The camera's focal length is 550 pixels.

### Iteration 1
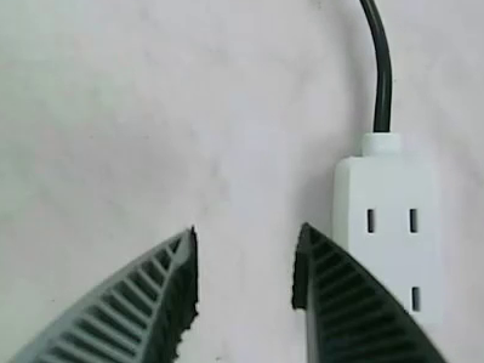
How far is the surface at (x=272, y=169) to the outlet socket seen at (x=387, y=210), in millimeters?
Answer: About 39 mm apart.

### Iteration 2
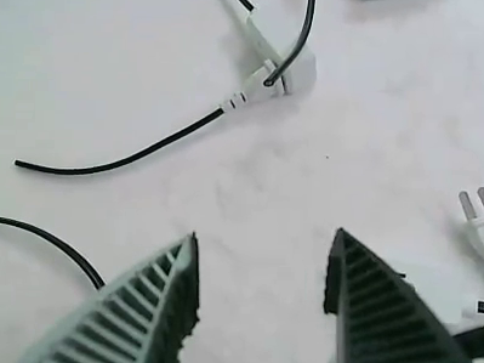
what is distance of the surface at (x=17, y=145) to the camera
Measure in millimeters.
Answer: Estimated at 319 mm.
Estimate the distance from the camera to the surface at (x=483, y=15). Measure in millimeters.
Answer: It's roughly 330 mm from the lens.
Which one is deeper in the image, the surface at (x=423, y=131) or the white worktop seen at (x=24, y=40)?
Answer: The more distant is the white worktop seen at (x=24, y=40).
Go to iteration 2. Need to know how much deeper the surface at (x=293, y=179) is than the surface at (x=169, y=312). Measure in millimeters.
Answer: The surface at (x=293, y=179) is 193 mm farther back.
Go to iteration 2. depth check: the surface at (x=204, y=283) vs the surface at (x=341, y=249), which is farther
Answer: My answer is the surface at (x=204, y=283).
